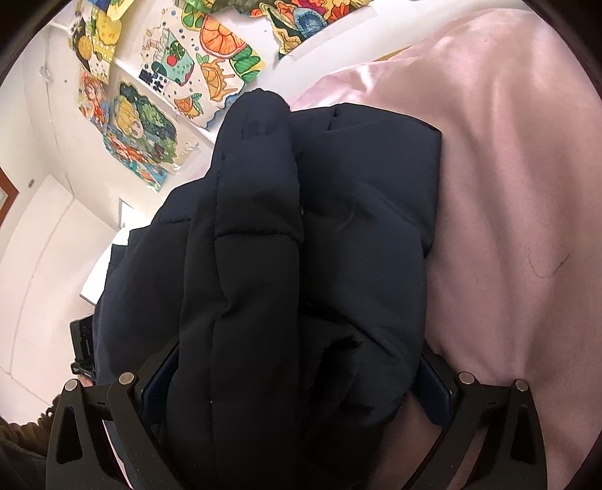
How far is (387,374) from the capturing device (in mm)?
69

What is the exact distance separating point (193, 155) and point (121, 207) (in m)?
1.02

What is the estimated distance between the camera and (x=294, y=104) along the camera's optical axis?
0.28 m

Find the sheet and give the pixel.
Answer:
(527, 188)

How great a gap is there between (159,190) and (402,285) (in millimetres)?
1024

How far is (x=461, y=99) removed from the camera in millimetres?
73

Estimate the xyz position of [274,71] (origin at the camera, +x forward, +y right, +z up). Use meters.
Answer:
(0.314, -0.040, 0.338)

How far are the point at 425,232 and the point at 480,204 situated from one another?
0.03 meters

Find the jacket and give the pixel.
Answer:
(301, 264)

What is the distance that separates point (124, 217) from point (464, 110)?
5.836ft

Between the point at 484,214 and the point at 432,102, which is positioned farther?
the point at 432,102

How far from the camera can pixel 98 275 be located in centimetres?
125.2

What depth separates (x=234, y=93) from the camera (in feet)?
1.20

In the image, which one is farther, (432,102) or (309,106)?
(309,106)

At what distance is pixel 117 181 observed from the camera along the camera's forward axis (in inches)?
34.91

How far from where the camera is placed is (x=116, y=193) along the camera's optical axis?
3.329ft

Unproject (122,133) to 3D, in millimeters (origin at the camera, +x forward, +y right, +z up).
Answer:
(549, -607, 439)

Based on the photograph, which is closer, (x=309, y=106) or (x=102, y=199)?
(x=309, y=106)

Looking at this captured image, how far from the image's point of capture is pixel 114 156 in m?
0.69
